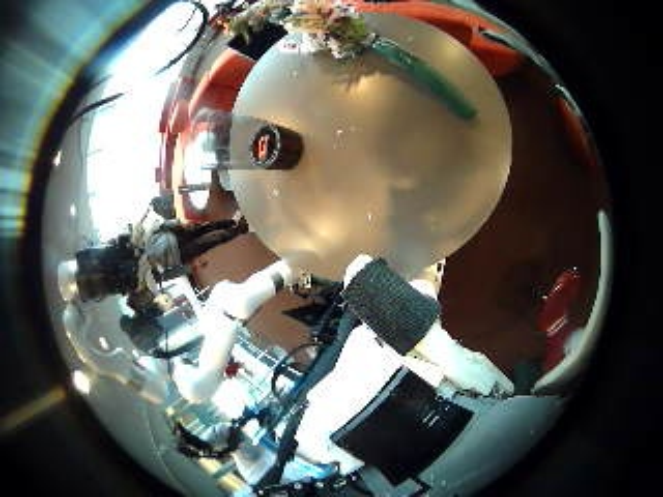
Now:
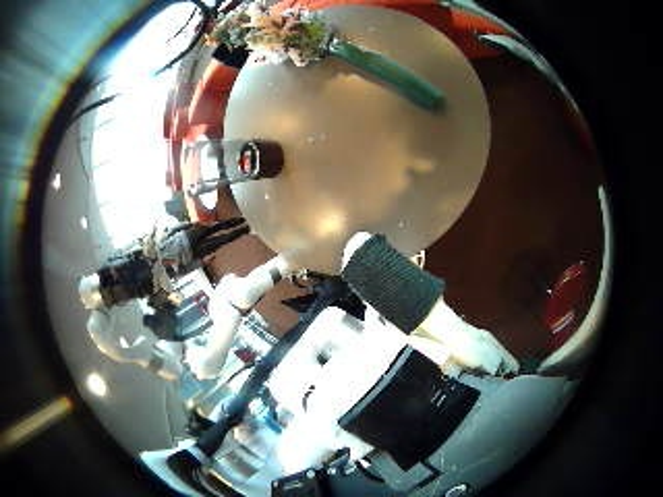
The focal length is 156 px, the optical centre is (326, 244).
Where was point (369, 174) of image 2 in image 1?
[398, 176]
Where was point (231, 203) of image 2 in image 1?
[224, 205]
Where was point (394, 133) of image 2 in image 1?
[425, 139]
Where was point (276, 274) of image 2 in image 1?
[278, 280]
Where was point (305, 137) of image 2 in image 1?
[329, 132]
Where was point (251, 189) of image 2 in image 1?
[255, 185]
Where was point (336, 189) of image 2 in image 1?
[359, 189]
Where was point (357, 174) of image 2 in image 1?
[384, 175]
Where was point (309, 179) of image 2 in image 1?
[329, 176]
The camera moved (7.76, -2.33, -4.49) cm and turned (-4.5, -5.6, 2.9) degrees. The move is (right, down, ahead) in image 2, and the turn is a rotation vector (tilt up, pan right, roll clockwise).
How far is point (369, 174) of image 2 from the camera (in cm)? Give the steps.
In image 1: (398, 176)
Lens distortion: too large to triangulate
Depth ≈ 31.3 cm
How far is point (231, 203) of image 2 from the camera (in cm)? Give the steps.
In image 1: (224, 205)
Lens distortion: too large to triangulate
Depth ≈ 220.1 cm
